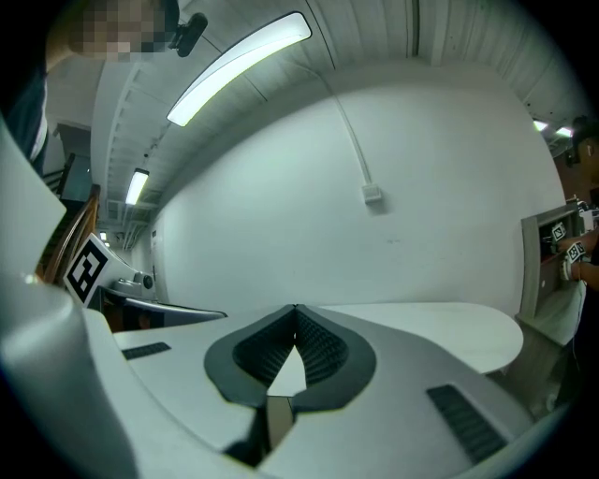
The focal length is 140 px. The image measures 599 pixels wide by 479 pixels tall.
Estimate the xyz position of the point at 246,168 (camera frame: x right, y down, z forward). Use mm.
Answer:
(-446, -590, 1103)

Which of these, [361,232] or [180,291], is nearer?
[361,232]

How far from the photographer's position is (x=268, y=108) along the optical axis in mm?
1086

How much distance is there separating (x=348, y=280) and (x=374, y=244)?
0.244 metres

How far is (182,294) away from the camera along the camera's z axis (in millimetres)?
1538

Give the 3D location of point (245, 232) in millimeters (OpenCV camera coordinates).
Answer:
(-414, -42, 1066)

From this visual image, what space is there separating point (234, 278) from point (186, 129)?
5.926 feet

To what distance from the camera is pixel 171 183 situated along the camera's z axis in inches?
73.86

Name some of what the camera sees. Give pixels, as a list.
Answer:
- strip light [238,58]

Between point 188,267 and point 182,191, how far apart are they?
1084mm

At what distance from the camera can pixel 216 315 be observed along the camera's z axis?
0.443 ft

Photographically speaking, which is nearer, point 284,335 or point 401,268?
point 284,335

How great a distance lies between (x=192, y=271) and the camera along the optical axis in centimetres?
141.3

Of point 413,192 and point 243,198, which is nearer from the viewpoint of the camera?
point 413,192

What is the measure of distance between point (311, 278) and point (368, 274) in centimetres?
33.2

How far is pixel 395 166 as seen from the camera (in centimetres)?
67.0

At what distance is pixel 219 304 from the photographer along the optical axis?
119.1 cm

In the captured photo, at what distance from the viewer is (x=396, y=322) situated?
1.543 feet
